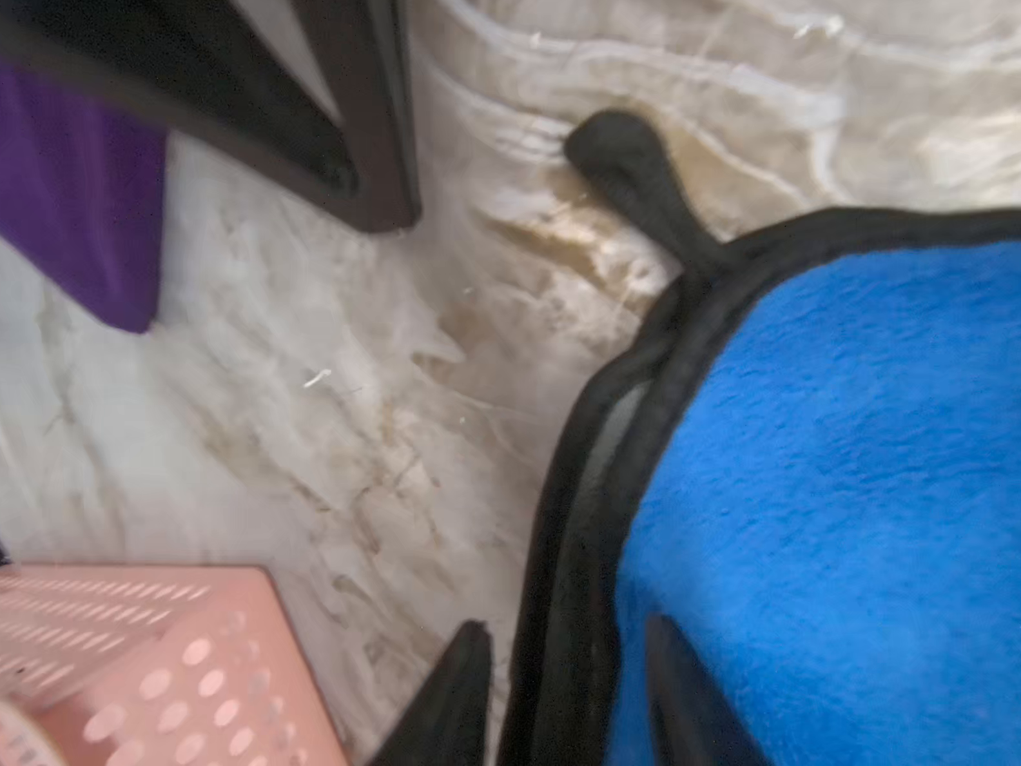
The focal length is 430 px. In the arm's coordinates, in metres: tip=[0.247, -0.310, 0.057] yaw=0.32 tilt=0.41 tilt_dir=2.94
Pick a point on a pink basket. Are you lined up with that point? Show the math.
Pink basket: pixel (120, 665)
Spot straight below the gripper: (620, 528)
Gap right in the picture ≈ -0.166 m
Gap up in the picture ≈ -0.053 m
Picture right, in the arm's axes = (cos(yaw), sin(yaw)) = (cos(0.32), sin(0.32)) = (0.949, 0.315)
Picture up, in the arm's axes = (-sin(yaw), cos(yaw)) = (-0.315, 0.949)
Move = gap right * picture right + gap up * picture up = -0.166 * (0.949, 0.315) + (-0.053) * (-0.315, 0.949) = (-0.141, -0.103) m
Target = tip + move = (0.247, -0.310) + (-0.141, -0.103) = (0.106, -0.413) m
Distance to move = sqrt((-0.141)^2 + (-0.103)^2) = 0.175 m
Lined up (within 0.02 m)? 0.175 >= 0.02, so no
